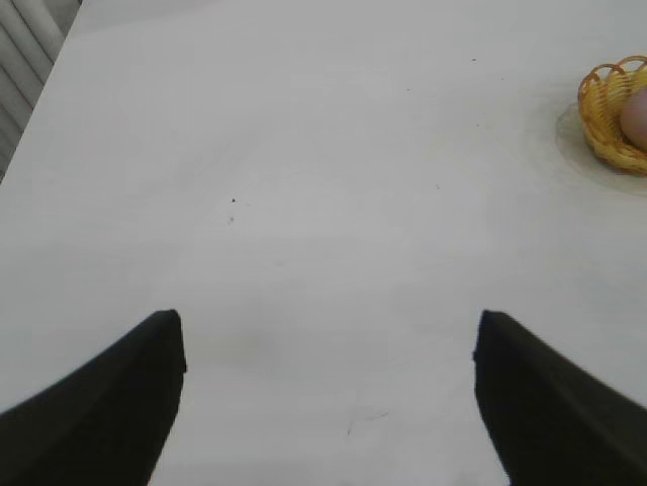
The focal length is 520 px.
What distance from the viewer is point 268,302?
1.240 feet

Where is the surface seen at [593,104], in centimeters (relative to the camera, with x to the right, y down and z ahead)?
(22.9, -10.8, 45.6)

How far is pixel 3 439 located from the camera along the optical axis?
7.0 cm

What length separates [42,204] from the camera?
43.1cm

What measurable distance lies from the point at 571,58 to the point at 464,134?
0.538 ft

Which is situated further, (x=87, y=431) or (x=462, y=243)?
(x=462, y=243)

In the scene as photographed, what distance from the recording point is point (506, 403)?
0.325 ft

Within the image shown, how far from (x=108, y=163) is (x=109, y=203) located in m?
0.04

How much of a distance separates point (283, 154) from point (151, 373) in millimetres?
379

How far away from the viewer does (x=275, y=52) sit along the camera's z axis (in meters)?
0.55

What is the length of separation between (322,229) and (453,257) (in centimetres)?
10.3

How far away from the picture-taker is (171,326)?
0.11 metres

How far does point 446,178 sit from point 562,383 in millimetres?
365

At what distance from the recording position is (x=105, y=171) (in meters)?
0.45

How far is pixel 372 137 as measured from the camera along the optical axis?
1.553ft

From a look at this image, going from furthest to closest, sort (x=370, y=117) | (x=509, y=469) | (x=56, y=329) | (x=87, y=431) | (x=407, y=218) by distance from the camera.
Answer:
(x=370, y=117)
(x=407, y=218)
(x=56, y=329)
(x=509, y=469)
(x=87, y=431)

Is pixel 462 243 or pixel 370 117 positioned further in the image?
pixel 370 117

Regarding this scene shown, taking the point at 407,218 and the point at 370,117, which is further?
the point at 370,117

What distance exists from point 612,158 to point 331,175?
22.9 cm

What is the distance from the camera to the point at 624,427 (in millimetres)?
77

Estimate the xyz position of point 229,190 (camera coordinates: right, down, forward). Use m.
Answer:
(-0.084, -0.033, 0.438)

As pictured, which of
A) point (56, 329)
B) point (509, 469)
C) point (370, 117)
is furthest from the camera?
point (370, 117)

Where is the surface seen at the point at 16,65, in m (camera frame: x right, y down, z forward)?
(-0.378, -0.198, 0.636)
